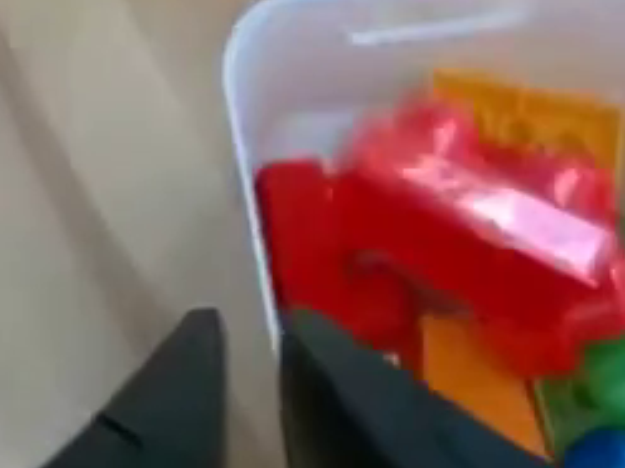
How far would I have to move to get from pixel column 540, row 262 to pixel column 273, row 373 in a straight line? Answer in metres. 0.096 meters
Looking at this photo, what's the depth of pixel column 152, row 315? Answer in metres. 0.274 meters
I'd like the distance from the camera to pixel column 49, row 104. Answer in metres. 0.287 meters
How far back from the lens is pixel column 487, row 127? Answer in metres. 0.276 meters
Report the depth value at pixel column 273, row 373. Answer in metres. 0.275 meters
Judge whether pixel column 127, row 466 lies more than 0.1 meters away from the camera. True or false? False
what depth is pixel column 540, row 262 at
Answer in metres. 0.226 meters
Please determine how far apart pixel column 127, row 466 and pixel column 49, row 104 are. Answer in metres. 0.246 meters
